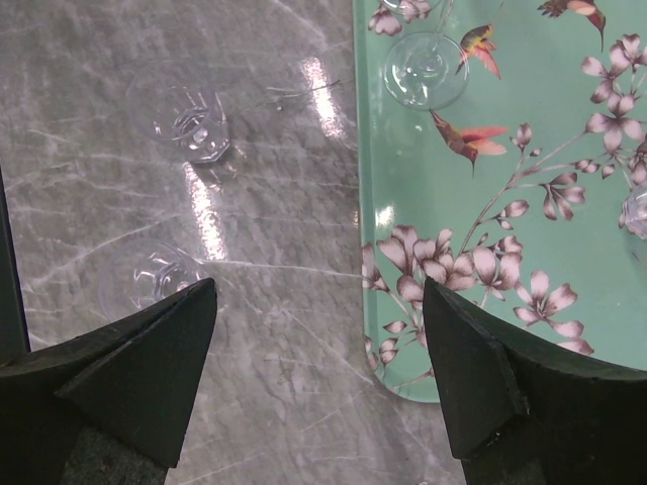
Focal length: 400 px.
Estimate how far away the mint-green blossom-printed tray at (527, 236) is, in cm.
33.1
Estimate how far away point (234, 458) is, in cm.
31.0
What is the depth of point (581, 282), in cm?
31.7
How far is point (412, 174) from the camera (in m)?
0.334
